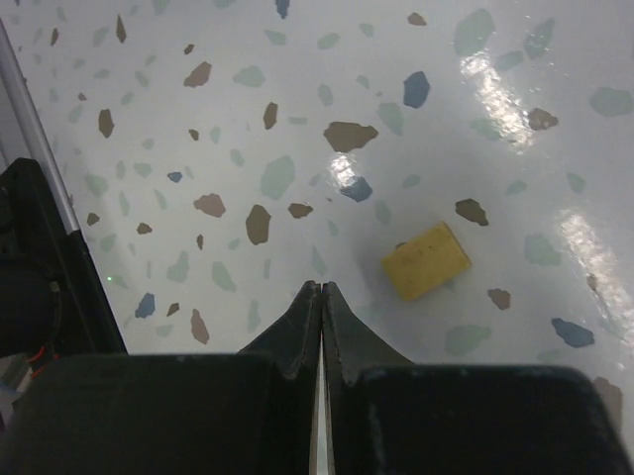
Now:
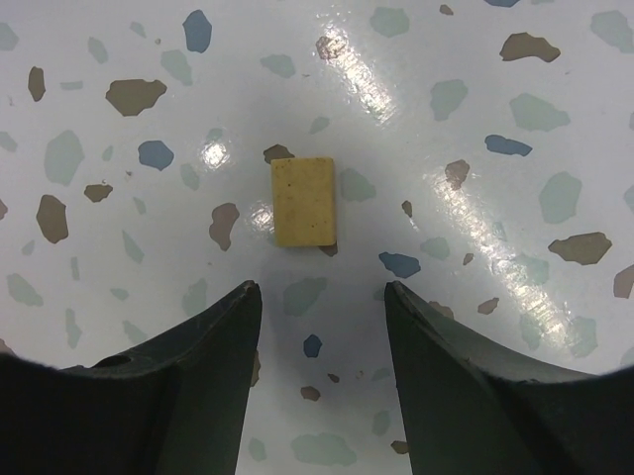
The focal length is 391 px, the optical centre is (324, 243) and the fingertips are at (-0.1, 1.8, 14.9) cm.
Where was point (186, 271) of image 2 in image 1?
[361, 292]
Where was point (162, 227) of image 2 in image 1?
[348, 250]
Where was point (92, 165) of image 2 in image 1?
[300, 187]
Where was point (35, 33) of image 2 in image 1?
[278, 76]
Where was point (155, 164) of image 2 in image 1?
[353, 196]
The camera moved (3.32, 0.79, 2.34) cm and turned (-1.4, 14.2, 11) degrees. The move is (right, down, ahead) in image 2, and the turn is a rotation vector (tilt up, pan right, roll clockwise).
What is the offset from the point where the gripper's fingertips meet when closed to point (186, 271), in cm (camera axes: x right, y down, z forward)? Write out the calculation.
Match in image 1: (361, 292)
Lens distortion: small
Corrected for the turn = (361, 292) rotated by (1.4, -14.2, -11) degrees = (272, 284)
Parallax in x = 272 - 186 = 86 px
Pixels from centre = 272 - 324 = -52 px
Depth = (focal length * move right - pixels from centre * move ahead) / parallax = (391 * 3.32 - (-52) * 2.34) / 86 = (1298.12 - (-121.68)) / 86 = 1419.8 / 86 = 16.5 cm
Right of the camera = (x - centre x) * depth / focal length = (186 - 324) * 16.5 / 391 = -5.8 cm
Down from the camera = (y - centre y) * depth / focal length = (271 - 243) * 16.5 / 391 = 1.2 cm
From the fingertips = (right, down, depth) - fingertips = (-5.8, 1.2, 16.5) - (-0.1, 1.8, 14.9) = (-5.7, -0.6, 1.6) cm
Between the fingers? no
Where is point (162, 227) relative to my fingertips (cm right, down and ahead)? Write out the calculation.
Match in image 1: (348, 250)
Lens distortion: small
Corrected for the turn = (348, 250) rotated by (1.4, -14.2, -11) degrees = (251, 245)
Parallax in x = 251 - 162 = 89 px
Pixels from centre = 251 - 324 = -73 px
Depth = (focal length * move right - pixels from centre * move ahead) / parallax = (391 * 3.32 - (-73) * 2.34) / 89 = (1298.12 - (-170.82)) / 89 = 1468.94 / 89 = 16.5 cm
Right of the camera = (x - centre x) * depth / focal length = (162 - 324) * 16.5 / 391 = -6.8 cm
Down from the camera = (y - centre y) * depth / focal length = (227 - 243) * 16.5 / 391 = -0.7 cm
From the fingertips = (right, down, depth) - fingertips = (-6.8, -0.7, 16.5) - (-0.1, 1.8, 14.9) = (-6.7, -2.5, 1.6) cm
Between the fingers? no
